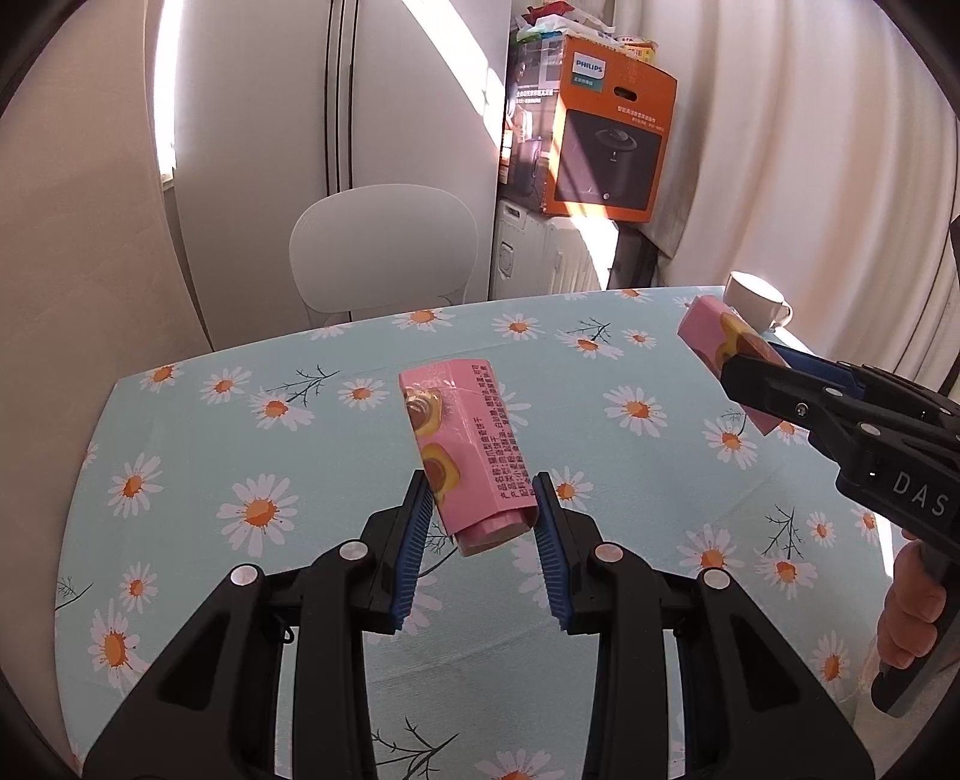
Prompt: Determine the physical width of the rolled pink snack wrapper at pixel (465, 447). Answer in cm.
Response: About 2.9 cm, judging by the image.

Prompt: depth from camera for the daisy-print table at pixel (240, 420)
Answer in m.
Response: Roughly 0.258 m from the viewpoint.

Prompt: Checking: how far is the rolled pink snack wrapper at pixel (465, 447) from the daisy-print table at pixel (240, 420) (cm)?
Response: About 24.5 cm, straight-line.

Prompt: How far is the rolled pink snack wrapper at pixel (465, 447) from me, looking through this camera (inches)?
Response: It's about 4.2 in away.

